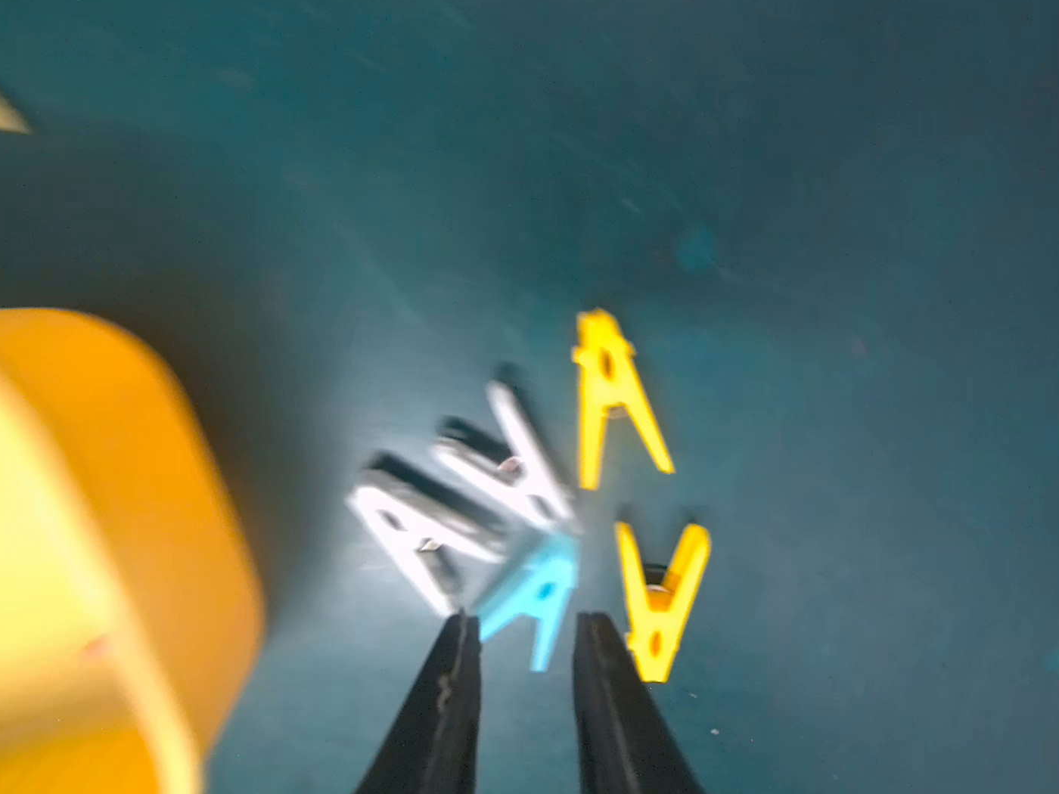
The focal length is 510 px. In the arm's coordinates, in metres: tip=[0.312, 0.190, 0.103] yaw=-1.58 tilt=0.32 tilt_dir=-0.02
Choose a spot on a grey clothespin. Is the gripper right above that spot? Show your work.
Grey clothespin: at (523, 486)
Going straight down, the gripper lands at: (521, 484)
Offset right in the image: about 0.001 m
Offset up in the image: about 0.000 m
Image right, in the arm's axes = (cos(yaw), sin(yaw)) = (cos(-1.58), sin(-1.58)) = (-0.009, -1.000)
Image up, in the arm's axes = (-sin(yaw), cos(yaw)) = (1.000, -0.009)
Move = offset right * image right + offset up * image up = 0.001 * (-0.009, -1.000) + 0.000 * (1.000, -0.009) = (0.000, -0.001) m
New position = tip + move = (0.312, 0.190) + (0.000, -0.001) = (0.312, 0.189) m
Length of the move = sqrt(0.000^2 + (-0.001)^2) = 0.001 m
Lined up (within 0.02 m)? 0.001 < 0.02, so yes
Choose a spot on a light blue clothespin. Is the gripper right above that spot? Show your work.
Light blue clothespin: at (533, 590)
Going straight down, the gripper lands at: (521, 484)
Offset right in the image: about 0.005 m
Offset up in the image: about -0.040 m
Image right, in the arm's axes = (cos(yaw), sin(yaw)) = (cos(-1.58), sin(-1.58)) = (-0.009, -1.000)
Image up, in the arm's axes = (-sin(yaw), cos(yaw)) = (1.000, -0.009)
Move = offset right * image right + offset up * image up = 0.005 * (-0.009, -1.000) + (-0.040) * (1.000, -0.009) = (-0.040, -0.005) m
New position = tip + move = (0.312, 0.190) + (-0.040, -0.005) = (0.272, 0.185) m
Length of the move = sqrt((-0.040)^2 + (-0.005)^2) = 0.040 m
Lined up (within 0.02 m)? 0.040 >= 0.02, so no
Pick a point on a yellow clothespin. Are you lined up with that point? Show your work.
Yellow clothespin: at (604, 354)
Going straight down, the gripper lands at: (521, 484)
Offset right in the image: about 0.028 m
Offset up in the image: about 0.043 m
Image right, in the arm's axes = (cos(yaw), sin(yaw)) = (cos(-1.58), sin(-1.58)) = (-0.009, -1.000)
Image up, in the arm's axes = (-sin(yaw), cos(yaw)) = (1.000, -0.009)
Move = offset right * image right + offset up * image up = 0.028 * (-0.009, -1.000) + 0.043 * (1.000, -0.009) = (0.043, -0.028) m
New position = tip + move = (0.312, 0.190) + (0.043, -0.028) = (0.355, 0.162) m
Length of the move = sqrt(0.043^2 + (-0.028)^2) = 0.051 m
Lined up (within 0.02 m)? 0.051 >= 0.02, so no
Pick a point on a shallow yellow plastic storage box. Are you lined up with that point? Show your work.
Shallow yellow plastic storage box: at (19, 612)
Going straight down, the gripper lands at: (521, 484)
Offset right in the image: about -0.189 m
Offset up in the image: about -0.051 m
Image right, in the arm's axes = (cos(yaw), sin(yaw)) = (cos(-1.58), sin(-1.58)) = (-0.009, -1.000)
Image up, in the arm's axes = (-sin(yaw), cos(yaw)) = (1.000, -0.009)
Move = offset right * image right + offset up * image up = -0.189 * (-0.009, -1.000) + (-0.051) * (1.000, -0.009) = (-0.049, 0.189) m
New position = tip + move = (0.312, 0.190) + (-0.049, 0.189) = (0.263, 0.379) m
Length of the move = sqrt((-0.049)^2 + 0.189^2) = 0.195 m
Lined up (within 0.02 m)? 0.195 >= 0.02, so no
